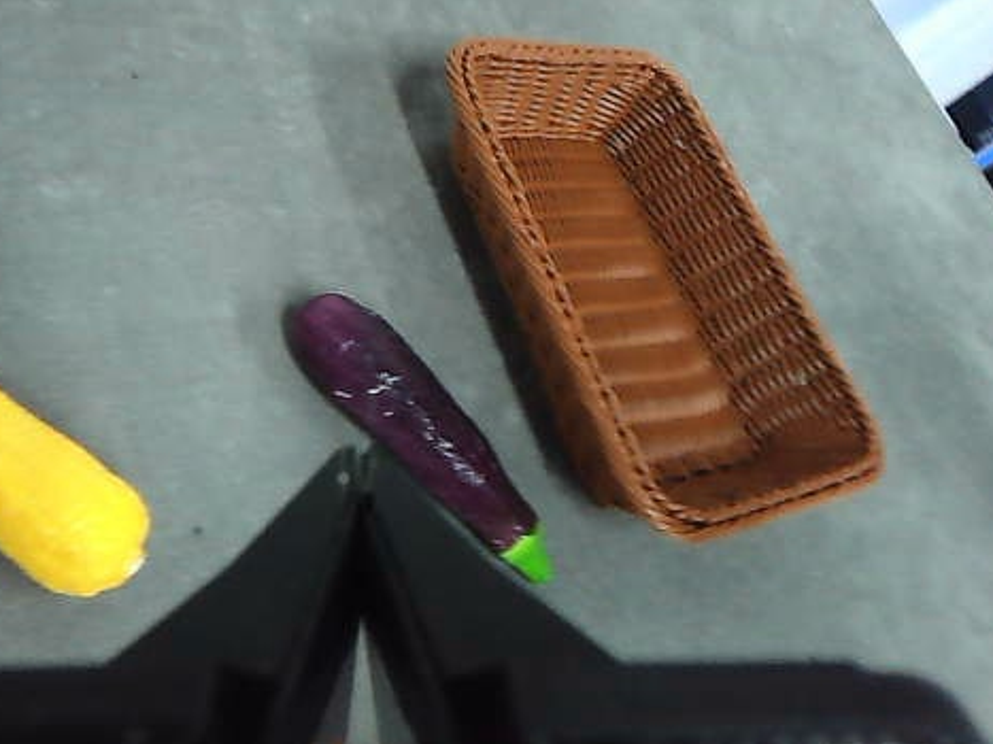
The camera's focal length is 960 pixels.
approx. length of the basket:
28.9 cm
the eggplant camera depth:
43.1 cm
measured depth of the basket:
56.2 cm
